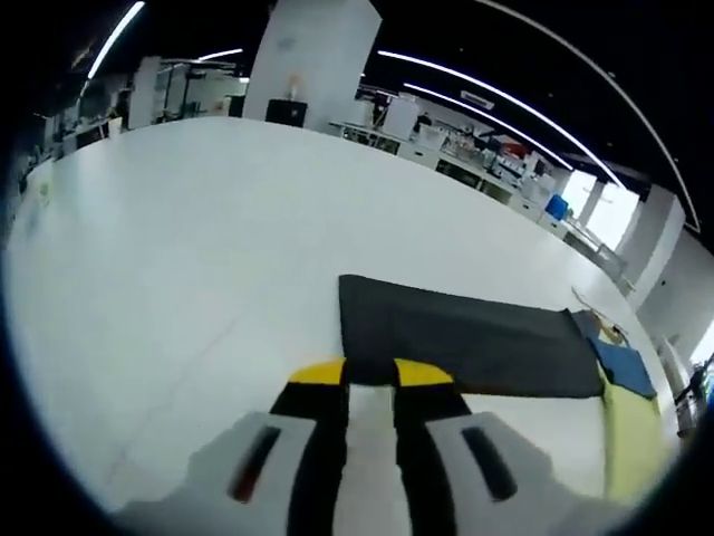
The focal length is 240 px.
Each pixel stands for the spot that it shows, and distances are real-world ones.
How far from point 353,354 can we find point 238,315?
7.7 centimetres

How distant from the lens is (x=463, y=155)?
298.3 centimetres

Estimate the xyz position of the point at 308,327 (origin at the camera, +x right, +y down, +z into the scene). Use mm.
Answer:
(-38, 42, 143)

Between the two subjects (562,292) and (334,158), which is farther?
(334,158)

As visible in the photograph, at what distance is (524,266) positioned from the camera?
34.7 cm

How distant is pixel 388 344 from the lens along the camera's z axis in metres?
0.146

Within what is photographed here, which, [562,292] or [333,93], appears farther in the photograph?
[333,93]

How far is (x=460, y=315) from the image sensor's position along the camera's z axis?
7.48 inches

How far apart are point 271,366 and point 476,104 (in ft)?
22.617

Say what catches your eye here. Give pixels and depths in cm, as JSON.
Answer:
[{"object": "white table", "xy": [167, 258], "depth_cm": 14.2}, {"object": "dark garment", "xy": [469, 341], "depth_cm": 16.7}]

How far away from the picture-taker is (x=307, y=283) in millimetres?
175

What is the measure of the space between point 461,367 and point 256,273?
166 millimetres

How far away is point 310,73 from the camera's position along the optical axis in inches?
68.29

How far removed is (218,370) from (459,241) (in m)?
0.331

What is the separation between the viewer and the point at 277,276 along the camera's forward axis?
0.563 feet

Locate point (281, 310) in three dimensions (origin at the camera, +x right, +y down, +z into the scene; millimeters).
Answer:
(-57, 32, 147)

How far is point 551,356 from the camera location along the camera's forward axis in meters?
0.175
